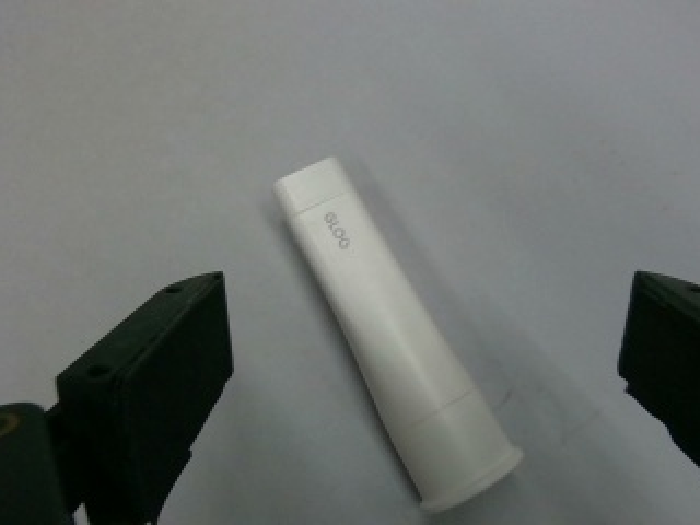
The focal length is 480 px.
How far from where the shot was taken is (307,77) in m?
0.161

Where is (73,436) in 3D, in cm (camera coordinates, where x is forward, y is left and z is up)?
(6.3, 3.5, -2.2)

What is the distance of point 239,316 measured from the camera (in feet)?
0.444

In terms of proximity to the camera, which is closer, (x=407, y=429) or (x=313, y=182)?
(x=407, y=429)

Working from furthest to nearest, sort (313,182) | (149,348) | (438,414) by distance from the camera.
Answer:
(313,182), (438,414), (149,348)

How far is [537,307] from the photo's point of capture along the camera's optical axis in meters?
0.135

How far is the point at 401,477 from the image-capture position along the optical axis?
121mm

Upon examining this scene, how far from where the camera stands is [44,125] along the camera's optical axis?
0.156 m

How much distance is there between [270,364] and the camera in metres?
0.131

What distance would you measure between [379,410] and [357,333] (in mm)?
21

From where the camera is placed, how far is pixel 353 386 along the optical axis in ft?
0.422

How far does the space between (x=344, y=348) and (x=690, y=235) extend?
0.113m

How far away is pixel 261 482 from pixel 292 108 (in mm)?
112

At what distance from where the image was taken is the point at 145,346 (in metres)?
0.070

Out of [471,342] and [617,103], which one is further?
[617,103]

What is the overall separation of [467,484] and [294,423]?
0.046m

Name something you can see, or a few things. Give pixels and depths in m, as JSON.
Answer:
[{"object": "white tube", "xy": [392, 329], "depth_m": 0.125}]

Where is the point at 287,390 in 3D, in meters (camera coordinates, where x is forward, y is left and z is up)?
(0.129, 0.016, -0.034)
